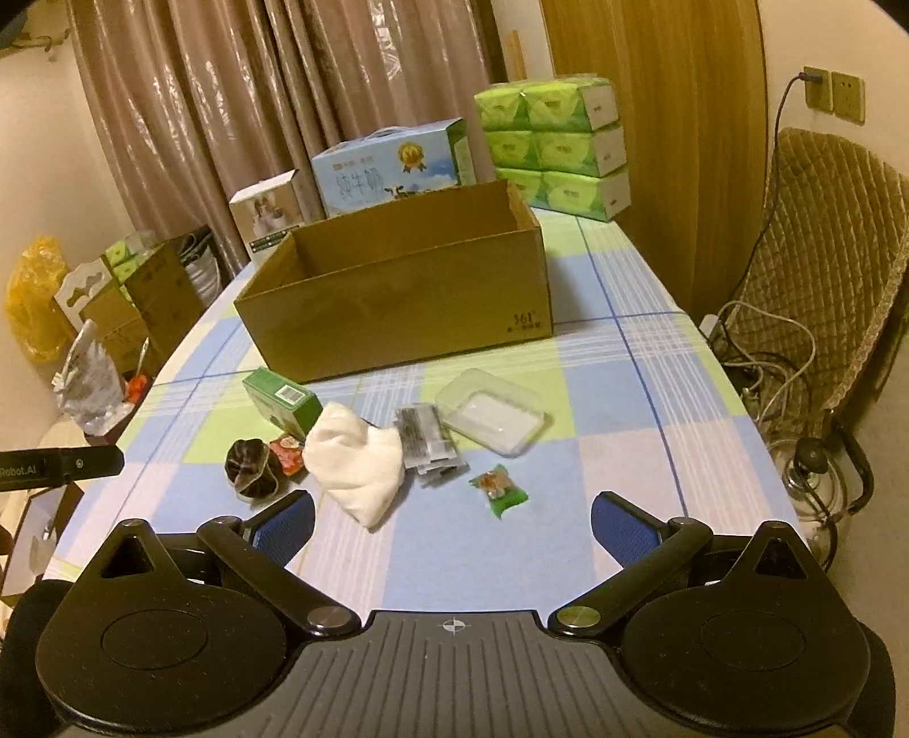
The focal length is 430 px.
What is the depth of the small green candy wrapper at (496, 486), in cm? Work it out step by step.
Real size ≈ 3.4 cm
Edges: (485, 473), (512, 506)
Size in the image = sqrt((512 - 485)^2 + (506 - 473)^2) = 43 px
Depth = focal length * real size / size in the image = 430 * 3.4 / 43 = 34.0 cm
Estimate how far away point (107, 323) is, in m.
1.057
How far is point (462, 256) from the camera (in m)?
0.395
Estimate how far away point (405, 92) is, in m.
1.251
